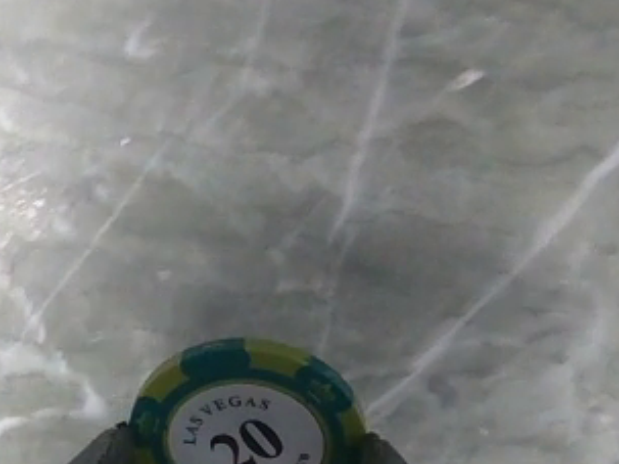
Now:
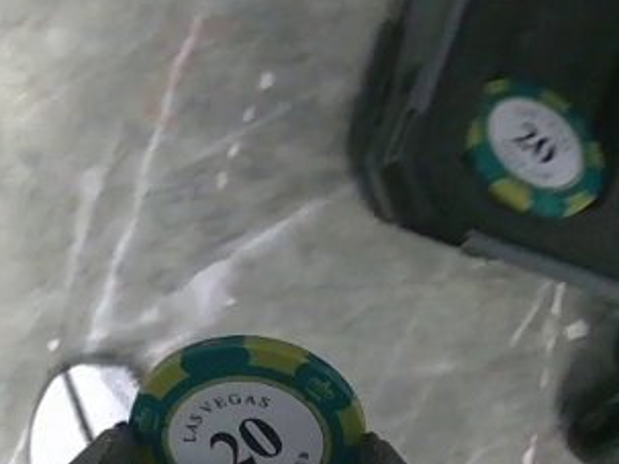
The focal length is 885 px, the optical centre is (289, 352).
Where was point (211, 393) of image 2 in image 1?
moved
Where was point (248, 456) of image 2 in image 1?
moved
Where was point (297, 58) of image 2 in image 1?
out of view
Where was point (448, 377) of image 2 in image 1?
out of view
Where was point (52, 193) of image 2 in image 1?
out of view
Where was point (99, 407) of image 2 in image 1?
out of view
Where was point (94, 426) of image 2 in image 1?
out of view
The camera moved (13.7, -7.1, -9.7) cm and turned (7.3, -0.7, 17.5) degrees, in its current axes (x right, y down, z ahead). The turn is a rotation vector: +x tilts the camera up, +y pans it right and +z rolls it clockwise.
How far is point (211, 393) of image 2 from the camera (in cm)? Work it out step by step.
In image 1: it moved, so can't triangulate
Estimated depth ≈ 14.0 cm
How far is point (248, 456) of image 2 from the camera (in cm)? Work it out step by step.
In image 1: it moved, so can't triangulate
Estimated depth ≈ 14.8 cm
